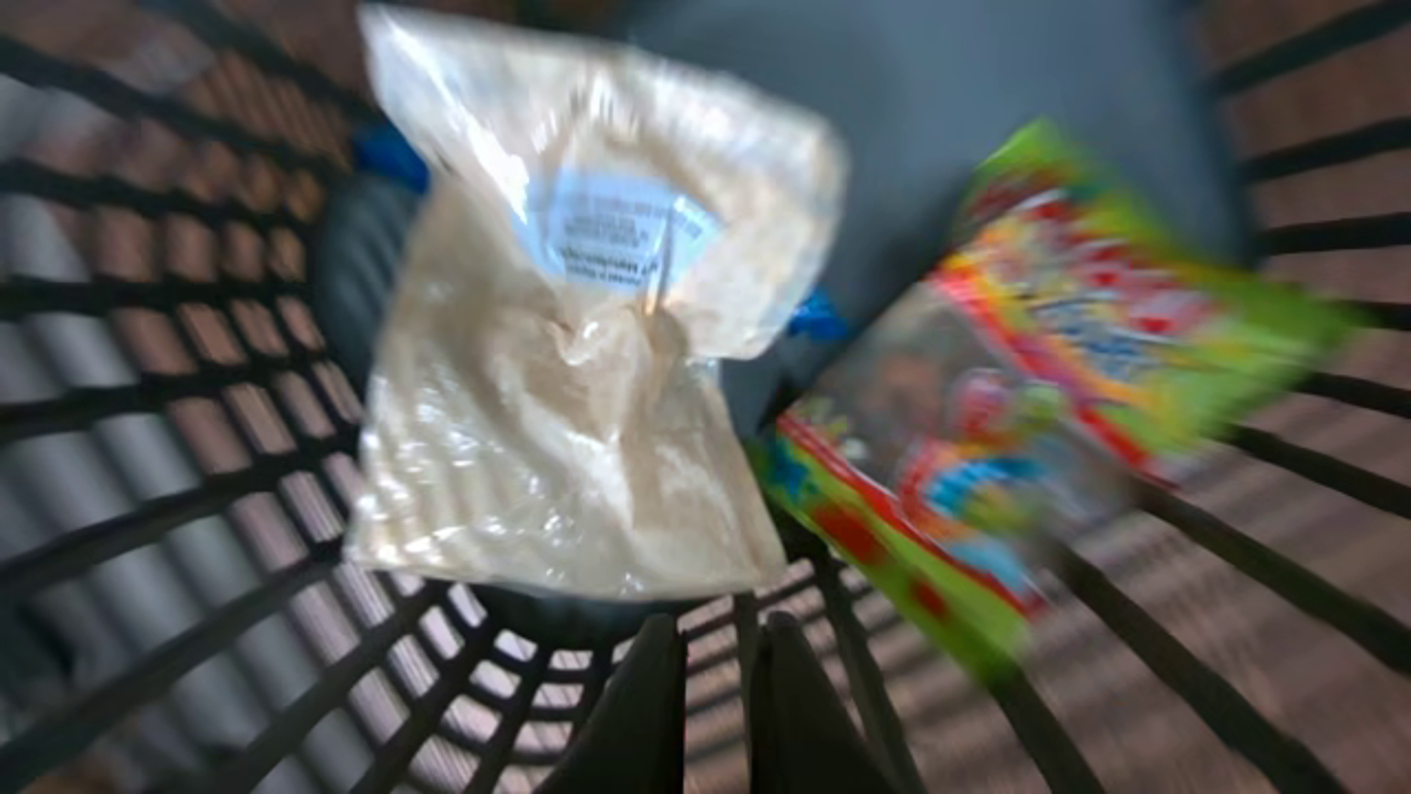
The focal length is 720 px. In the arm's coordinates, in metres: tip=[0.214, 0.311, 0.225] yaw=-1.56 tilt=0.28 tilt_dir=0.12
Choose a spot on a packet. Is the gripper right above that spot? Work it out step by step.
Packet: pixel (620, 241)
Spot straight below the gripper: (720, 419)
Gap right in the picture ≈ -0.033 m
Gap up in the picture ≈ 0.059 m
Picture right, in the arm's axes = (cos(yaw), sin(yaw)) = (cos(-1.56), sin(-1.56)) = (0.011, -1.000)
Picture up, in the arm's axes = (-sin(yaw), cos(yaw)) = (1.000, 0.011)
Move = gap right × picture right + gap up × picture up = -0.033 × (0.011, -1.000) + 0.059 × (1.000, 0.011) = (0.059, 0.034) m
New position = tip + move = (0.214, 0.311) + (0.059, 0.034) = (0.273, 0.345) m
Distance to move = √(0.059² + 0.034²) = 0.068 m
Lined up (within 0.02 m)? 0.068 ≥ 0.02, so no
